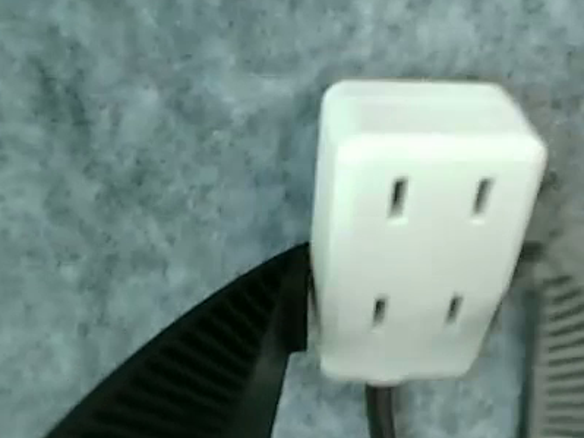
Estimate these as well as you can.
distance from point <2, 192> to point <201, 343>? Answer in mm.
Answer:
41
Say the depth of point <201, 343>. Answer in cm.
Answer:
10.1
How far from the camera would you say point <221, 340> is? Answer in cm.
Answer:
10.3
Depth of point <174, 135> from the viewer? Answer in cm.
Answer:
10.5
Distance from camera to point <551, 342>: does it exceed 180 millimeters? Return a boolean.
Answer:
False
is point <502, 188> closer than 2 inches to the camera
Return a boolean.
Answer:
False
